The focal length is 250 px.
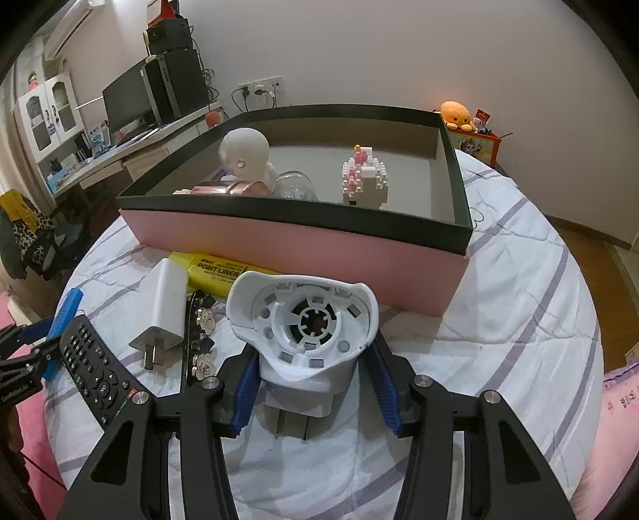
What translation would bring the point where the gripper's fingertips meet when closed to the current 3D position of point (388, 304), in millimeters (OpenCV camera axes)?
(40, -20, 1)

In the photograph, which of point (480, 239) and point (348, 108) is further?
point (348, 108)

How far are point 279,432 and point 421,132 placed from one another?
1.021 feet

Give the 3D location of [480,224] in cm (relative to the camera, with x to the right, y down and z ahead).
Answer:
(13.5, -4.0, 16.5)

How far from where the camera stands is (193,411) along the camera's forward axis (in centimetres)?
5.9

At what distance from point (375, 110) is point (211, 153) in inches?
8.48

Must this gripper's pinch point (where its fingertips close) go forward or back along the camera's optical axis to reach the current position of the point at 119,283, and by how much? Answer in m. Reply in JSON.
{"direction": "forward", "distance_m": 0.043}

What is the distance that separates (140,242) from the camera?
0.677 feet

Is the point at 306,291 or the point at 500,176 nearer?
the point at 306,291

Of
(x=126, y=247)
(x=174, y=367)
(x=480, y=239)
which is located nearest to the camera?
(x=174, y=367)

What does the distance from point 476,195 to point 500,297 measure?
0.124 m

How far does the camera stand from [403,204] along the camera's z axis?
190 mm

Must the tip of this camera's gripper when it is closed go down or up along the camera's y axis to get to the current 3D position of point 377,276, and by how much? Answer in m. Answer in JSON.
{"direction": "up", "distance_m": 0.035}

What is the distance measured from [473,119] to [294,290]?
140.4cm

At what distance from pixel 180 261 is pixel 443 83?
133.6 cm

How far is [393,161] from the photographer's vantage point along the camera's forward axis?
245mm

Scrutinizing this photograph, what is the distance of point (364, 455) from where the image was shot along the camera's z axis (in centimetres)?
8.1

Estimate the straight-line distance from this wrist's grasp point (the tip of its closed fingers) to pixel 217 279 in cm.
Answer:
7.3

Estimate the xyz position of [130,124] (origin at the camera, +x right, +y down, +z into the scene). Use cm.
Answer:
(-122.1, -99.3, 105.5)

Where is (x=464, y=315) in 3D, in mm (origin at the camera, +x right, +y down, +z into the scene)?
(83, 23, 118)

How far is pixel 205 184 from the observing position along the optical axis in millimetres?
163

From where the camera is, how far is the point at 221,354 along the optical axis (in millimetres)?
122

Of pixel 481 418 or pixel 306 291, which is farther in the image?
pixel 306 291

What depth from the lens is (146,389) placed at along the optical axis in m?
0.107

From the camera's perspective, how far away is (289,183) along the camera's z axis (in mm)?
143

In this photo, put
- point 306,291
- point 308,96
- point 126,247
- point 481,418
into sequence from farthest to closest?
point 308,96, point 126,247, point 306,291, point 481,418

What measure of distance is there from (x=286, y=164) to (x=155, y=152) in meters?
0.897
